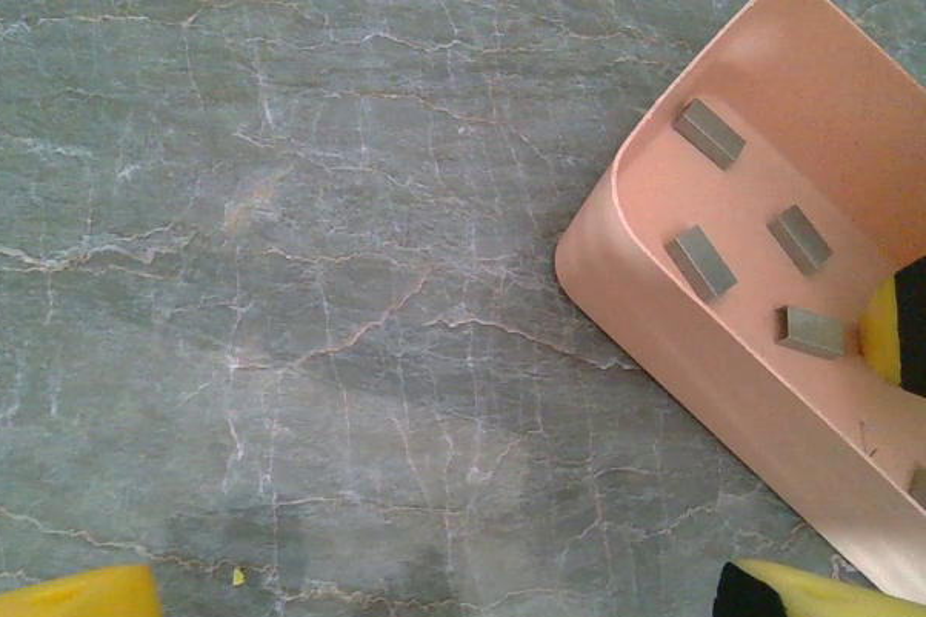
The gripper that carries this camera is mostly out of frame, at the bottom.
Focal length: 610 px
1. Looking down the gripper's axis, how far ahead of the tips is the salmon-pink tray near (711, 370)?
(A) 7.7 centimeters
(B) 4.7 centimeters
(A)
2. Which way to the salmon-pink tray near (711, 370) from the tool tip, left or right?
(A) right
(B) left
(A)
